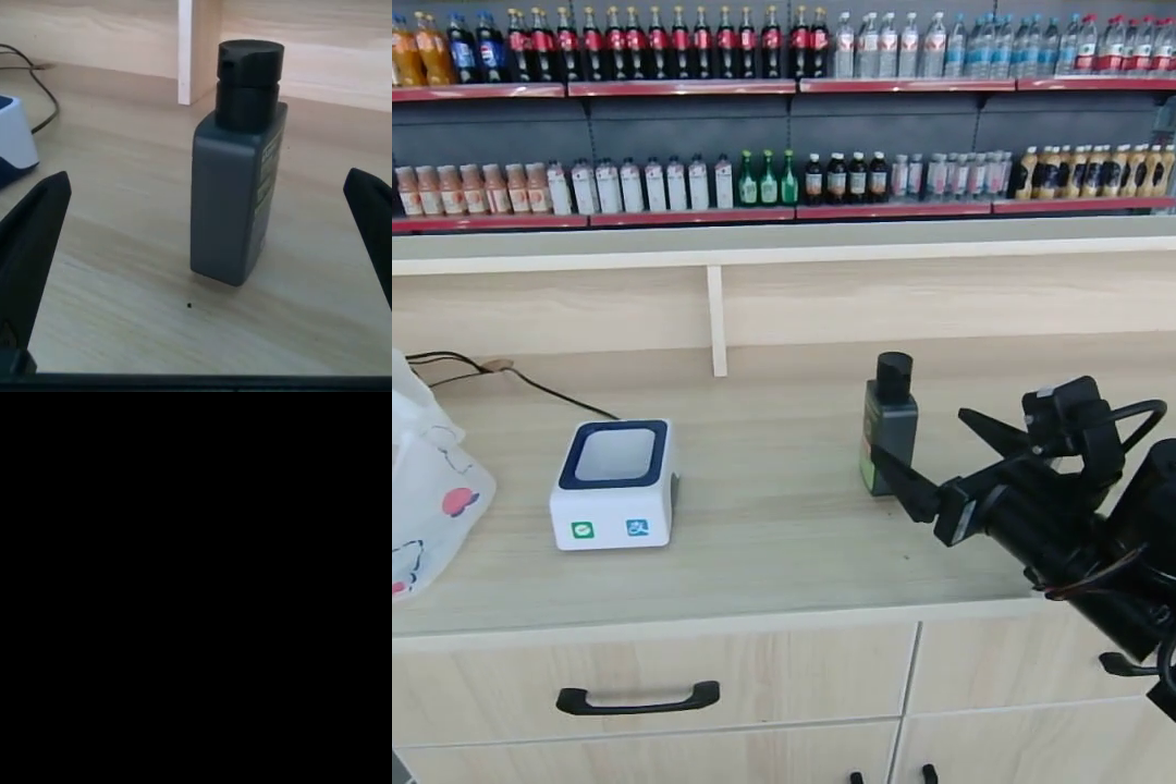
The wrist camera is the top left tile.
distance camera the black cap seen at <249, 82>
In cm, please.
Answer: 15.4
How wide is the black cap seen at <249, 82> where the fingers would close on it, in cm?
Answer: 2.7
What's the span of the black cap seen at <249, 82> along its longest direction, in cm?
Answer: 4.1
